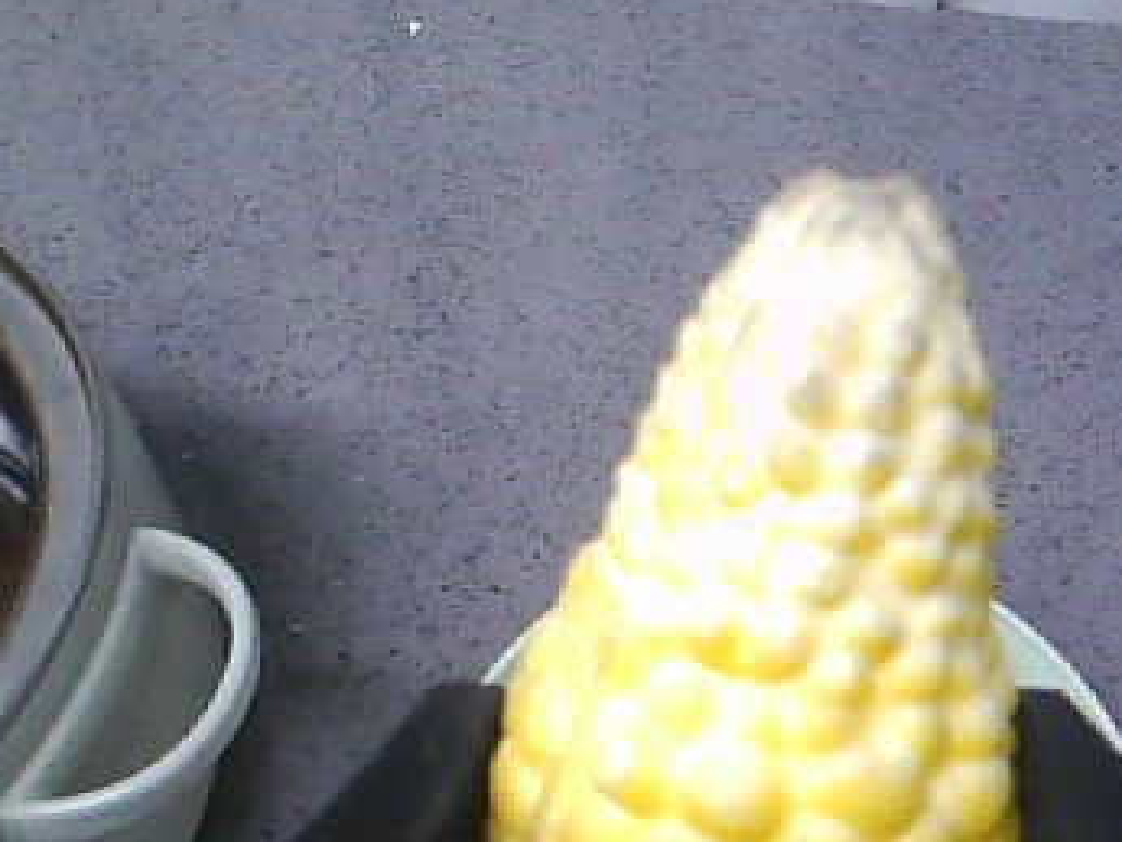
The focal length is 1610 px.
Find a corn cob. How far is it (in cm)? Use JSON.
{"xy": [749, 837], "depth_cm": 9.5}
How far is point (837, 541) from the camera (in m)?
0.10
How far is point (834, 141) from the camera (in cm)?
64.2
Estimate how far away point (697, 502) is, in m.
0.10
